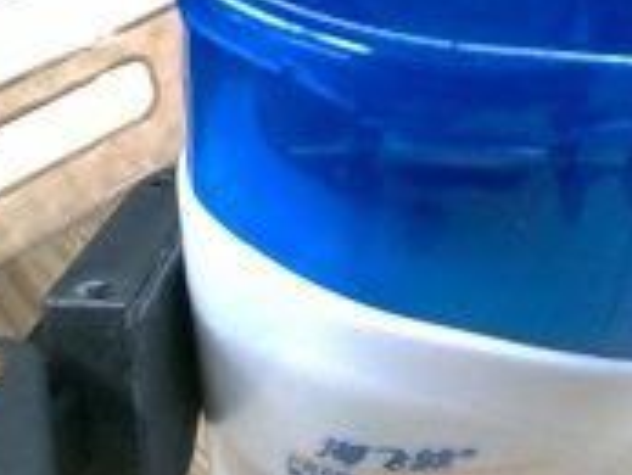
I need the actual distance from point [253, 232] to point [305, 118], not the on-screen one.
Approx. 1.2 cm.

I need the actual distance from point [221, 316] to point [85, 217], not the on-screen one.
Approx. 29.1 cm.

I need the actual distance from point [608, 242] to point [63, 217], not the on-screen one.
Approx. 31.3 cm.

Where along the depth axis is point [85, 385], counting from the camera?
Approx. 7.3 cm.

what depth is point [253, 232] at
Approx. 6.8 cm.

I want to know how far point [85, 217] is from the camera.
Approx. 35.1 cm.

